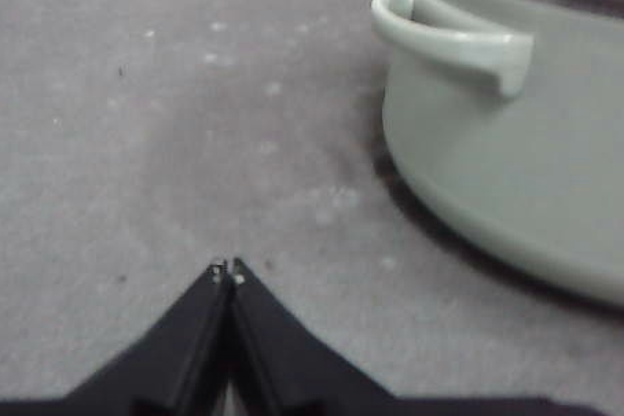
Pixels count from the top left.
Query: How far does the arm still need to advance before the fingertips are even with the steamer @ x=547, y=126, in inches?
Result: 4.5
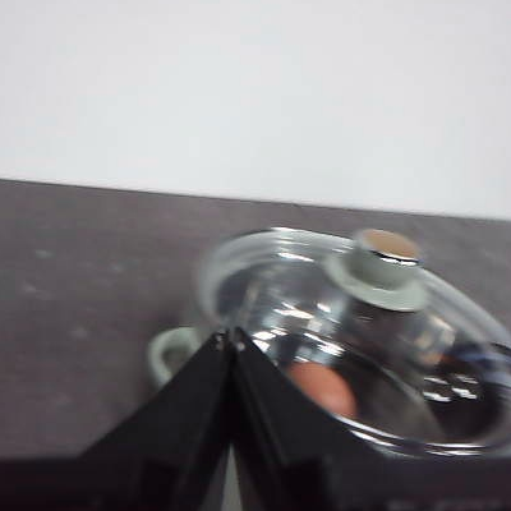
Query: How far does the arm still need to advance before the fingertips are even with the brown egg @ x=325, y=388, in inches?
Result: 9.1
